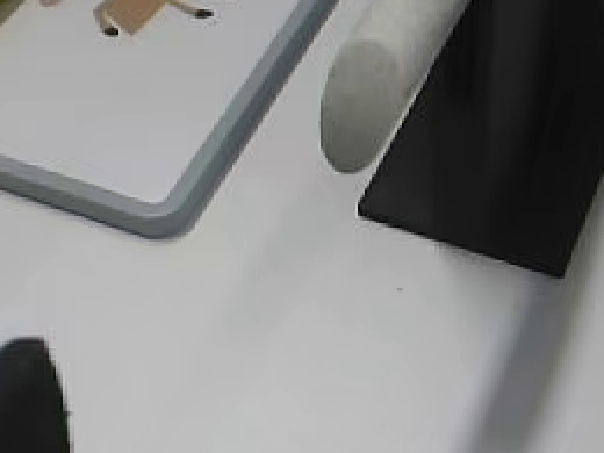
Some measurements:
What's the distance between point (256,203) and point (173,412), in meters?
Around 0.086m.
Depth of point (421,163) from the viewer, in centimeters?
Depth: 41.4cm.
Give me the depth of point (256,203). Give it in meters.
The camera is 0.417m from point (256,203).
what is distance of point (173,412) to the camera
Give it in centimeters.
Around 37.0cm.
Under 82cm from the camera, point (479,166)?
Yes.
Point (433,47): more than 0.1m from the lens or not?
Yes.
